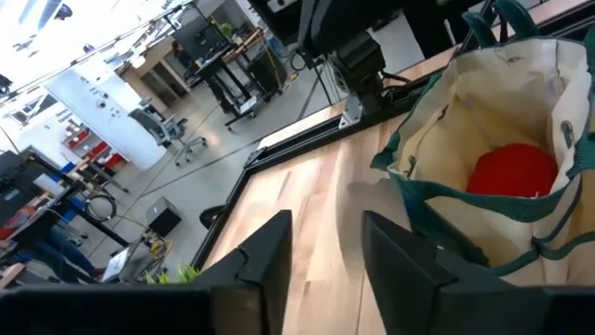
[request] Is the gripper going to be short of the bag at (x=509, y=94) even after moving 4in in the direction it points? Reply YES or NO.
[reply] YES
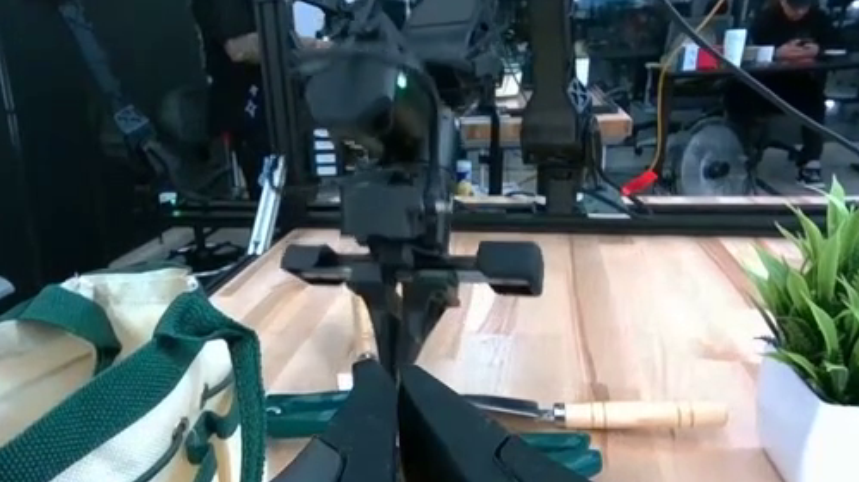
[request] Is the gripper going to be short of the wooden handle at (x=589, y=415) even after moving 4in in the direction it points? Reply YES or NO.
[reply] YES
